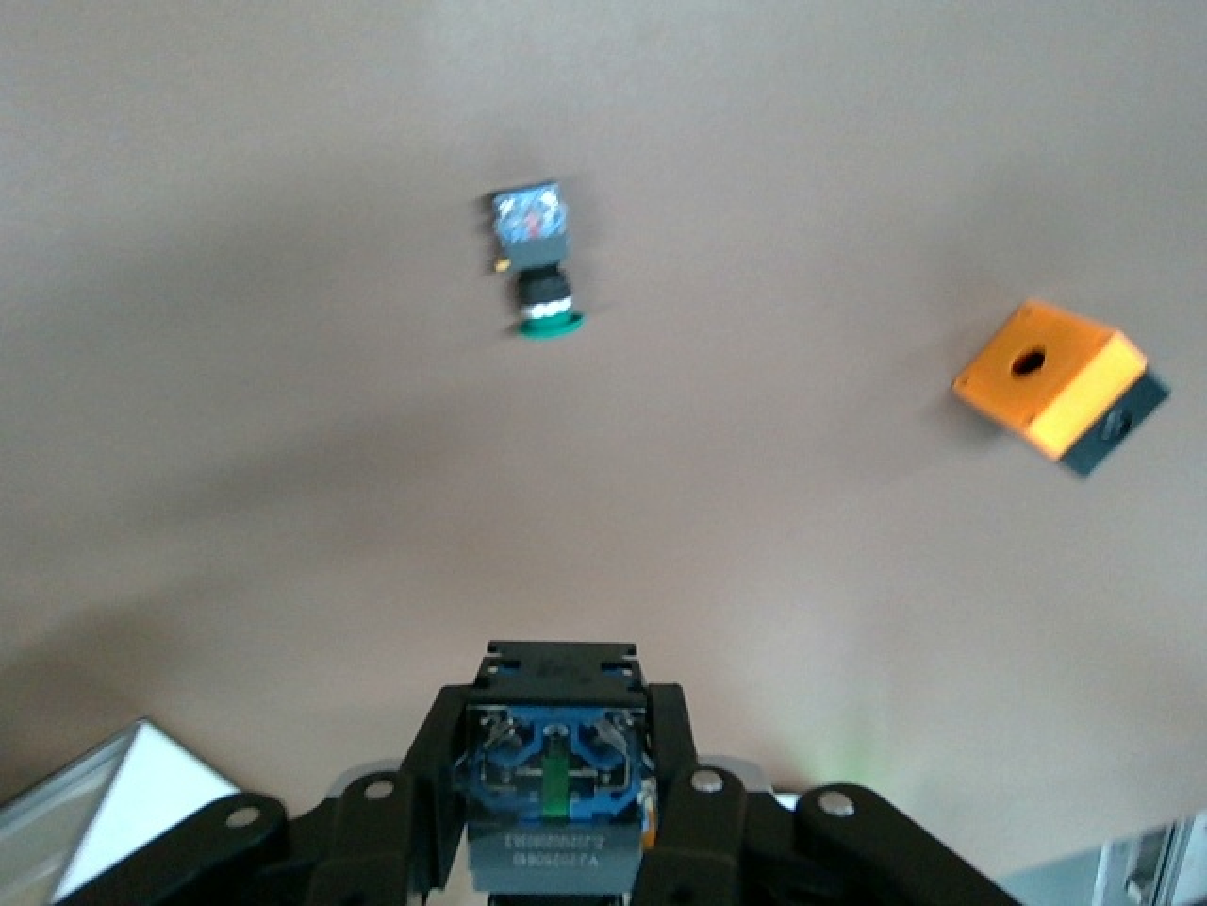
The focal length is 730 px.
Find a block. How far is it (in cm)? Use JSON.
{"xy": [1058, 376], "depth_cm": 42.2}
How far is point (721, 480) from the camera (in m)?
0.49
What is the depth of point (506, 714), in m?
0.13
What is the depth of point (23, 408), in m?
0.39
